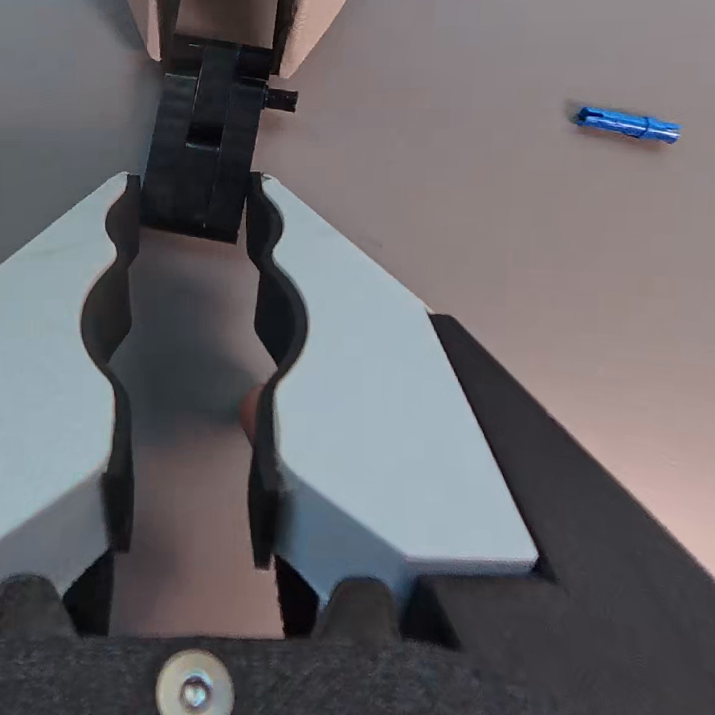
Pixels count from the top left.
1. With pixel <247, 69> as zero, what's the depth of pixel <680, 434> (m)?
0.050
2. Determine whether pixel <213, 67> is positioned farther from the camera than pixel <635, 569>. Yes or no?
Yes.
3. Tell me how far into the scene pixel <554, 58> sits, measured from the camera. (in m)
0.173
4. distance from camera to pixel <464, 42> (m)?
0.165
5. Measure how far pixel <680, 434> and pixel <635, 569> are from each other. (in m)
0.126
